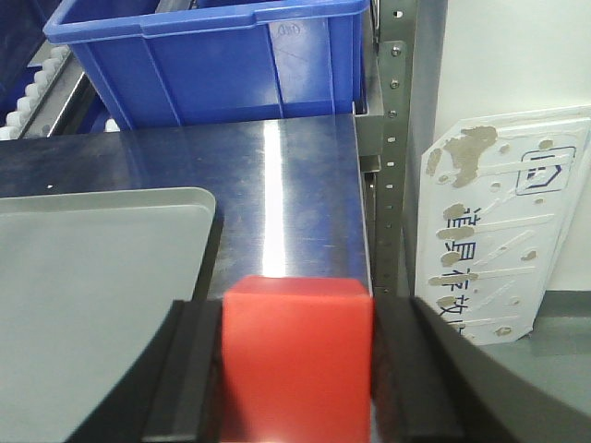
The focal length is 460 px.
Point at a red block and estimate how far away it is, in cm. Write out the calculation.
Pixel: (296, 334)
Edges: (222, 359), (369, 362)
Size in the image = sqrt((369 - 222)^2 + (362 - 359)^2) = 147 px
Actual size: about 3.1 cm
Depth = focal length * actual size / size in the image = 460 * 3.1 / 147 = 9.7 cm
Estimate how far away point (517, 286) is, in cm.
107.9
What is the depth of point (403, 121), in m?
0.74
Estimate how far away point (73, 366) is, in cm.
34.5
